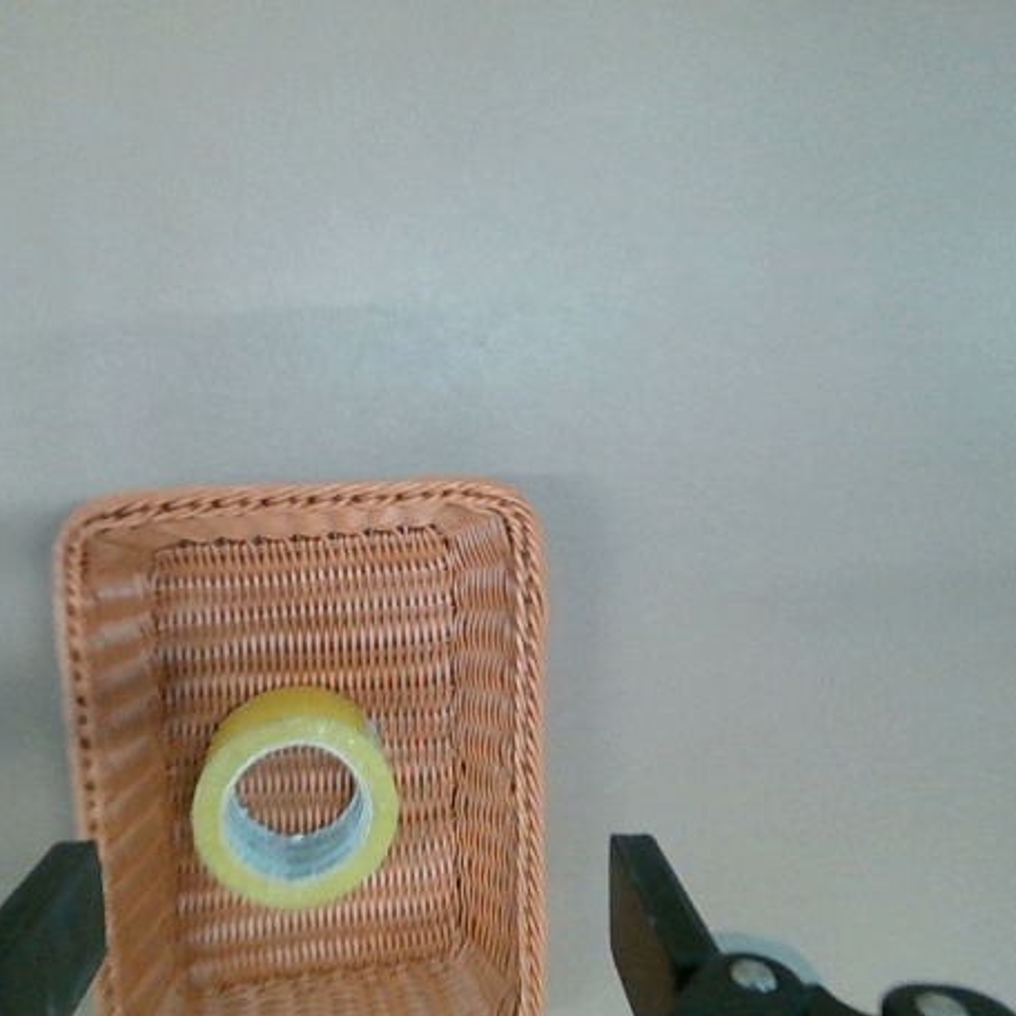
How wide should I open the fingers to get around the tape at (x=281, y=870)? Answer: 10.7 cm
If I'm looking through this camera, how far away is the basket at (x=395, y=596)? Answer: 49.5 cm
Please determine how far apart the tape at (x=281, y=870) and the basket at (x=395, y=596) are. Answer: 16.4 cm
